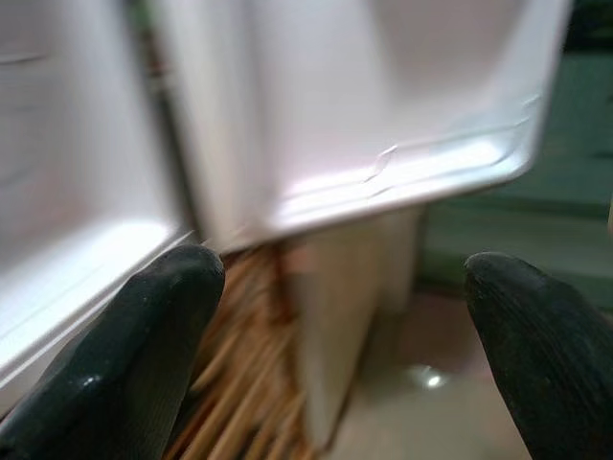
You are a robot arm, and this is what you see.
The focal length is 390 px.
Between the spot at pixel (397, 234) and the spot at pixel (207, 313), the one closer to the camera is the spot at pixel (207, 313).
Depth comparison of the spot at pixel (485, 280) and the spot at pixel (363, 149): the farther is the spot at pixel (363, 149).
Of the spot at pixel (303, 144) and the spot at pixel (589, 320), the lower depth value goes to the spot at pixel (589, 320).
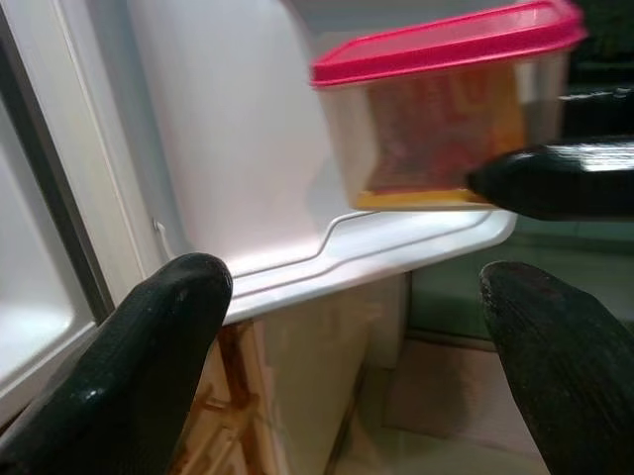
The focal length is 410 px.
Between the spot at pixel (532, 365) and the spot at pixel (226, 231), the one closer to the camera is the spot at pixel (532, 365).
Depth comparison of the spot at pixel (246, 165) and the spot at pixel (559, 421): the farther is the spot at pixel (246, 165).
Of the spot at pixel (561, 410) and the spot at pixel (465, 239), the lower depth value goes to the spot at pixel (561, 410).
